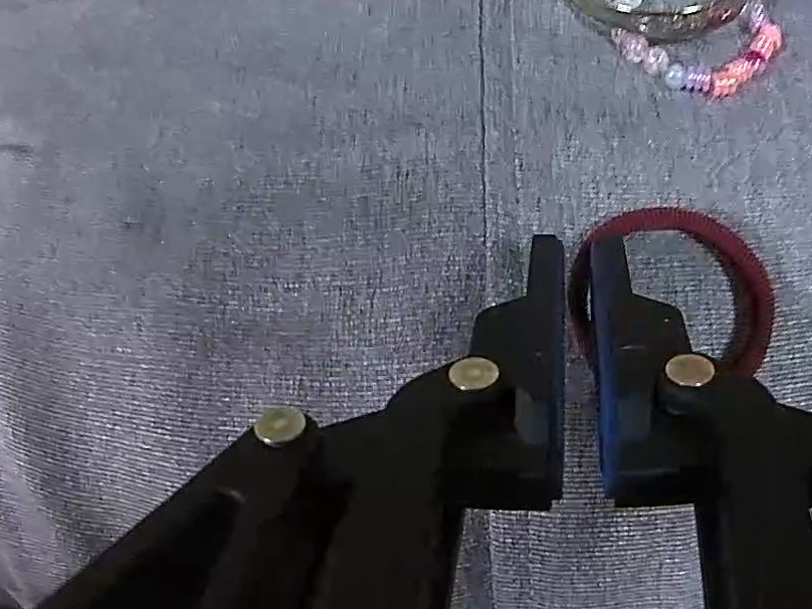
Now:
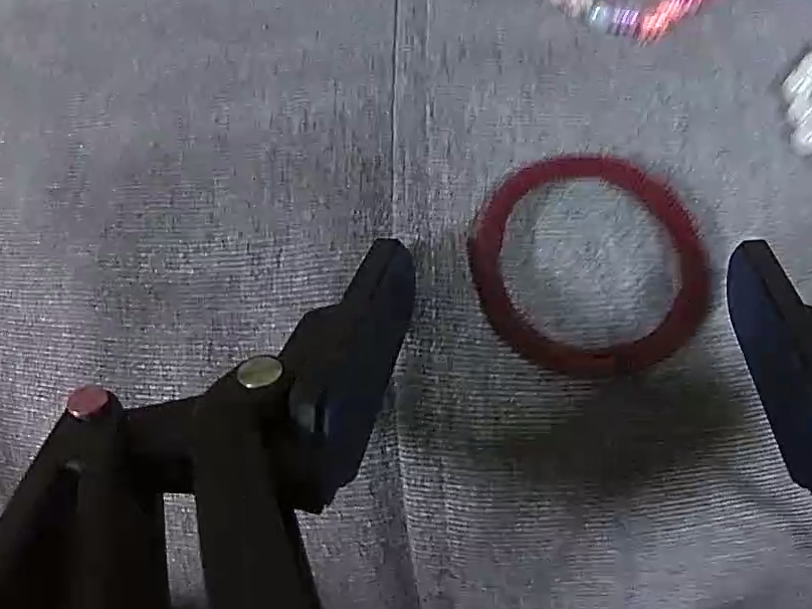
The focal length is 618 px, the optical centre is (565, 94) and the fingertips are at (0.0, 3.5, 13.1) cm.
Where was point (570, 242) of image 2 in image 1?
[650, 289]
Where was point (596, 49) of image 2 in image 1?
[672, 107]
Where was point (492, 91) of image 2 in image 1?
[578, 146]
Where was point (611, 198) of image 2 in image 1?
[688, 247]
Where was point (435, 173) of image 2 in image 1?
[526, 222]
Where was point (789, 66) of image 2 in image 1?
out of view
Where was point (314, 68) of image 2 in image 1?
[402, 118]
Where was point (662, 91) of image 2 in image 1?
[733, 148]
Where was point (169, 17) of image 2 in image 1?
[246, 57]
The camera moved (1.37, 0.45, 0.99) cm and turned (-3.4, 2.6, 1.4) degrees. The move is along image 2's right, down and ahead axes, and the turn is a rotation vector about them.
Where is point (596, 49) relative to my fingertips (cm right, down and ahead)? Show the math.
In image 1: (672, 107)
Lens distortion: small
Corrected for the turn = (672, 107) rotated by (3.4, -2.6, -1.4) degrees = (643, 68)
Parallax in x = 643 - 596 = 47 px
Pixels from centre = 643 - 565 = 78 px
Depth = (focal length * move right - pixels from centre * move ahead) / parallax = (618 * 1.37 - 78 * 0.99) / 47 = (846.66 - 77.22) / 47 = 769.44 / 47 = 16.4 cm
Right of the camera = (x - centre x) * depth / focal length = (596 - 565) * 16.4 / 618 = 0.8 cm
Down from the camera = (y - centre y) * depth / focal length = (49 - 94) * 16.4 / 618 = -1.2 cm
Offset = (right, down, depth) - fingertips = (0.8, -1.2, 16.4) - (0.0, 3.5, 13.1) = (0.8, -4.7, 3.3) cm
Between the fingers? no
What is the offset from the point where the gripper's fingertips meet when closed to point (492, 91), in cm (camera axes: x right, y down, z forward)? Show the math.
In image 1: (578, 146)
Lens distortion: small
Corrected for the turn = (578, 146) rotated by (3.4, -2.6, -1.4) degrees = (551, 109)
Parallax in x = 551 - 492 = 59 px
Pixels from centre = 551 - 565 = -14 px
Depth = (focal length * move right - pixels from centre * move ahead) / parallax = (618 * 1.37 - (-14) * 0.99) / 59 = (846.66 - (-13.86)) / 59 = 860.52 / 59 = 14.6 cm
Right of the camera = (x - centre x) * depth / focal length = (492 - 565) * 14.6 / 618 = -1.7 cm
Down from the camera = (y - centre y) * depth / focal length = (91 - 94) * 14.6 / 618 = -0.1 cm
Offset = (right, down, depth) - fingertips = (-1.7, -0.1, 14.6) - (0.0, 3.5, 13.1) = (-1.7, -3.6, 1.5) cm
Between the fingers? no
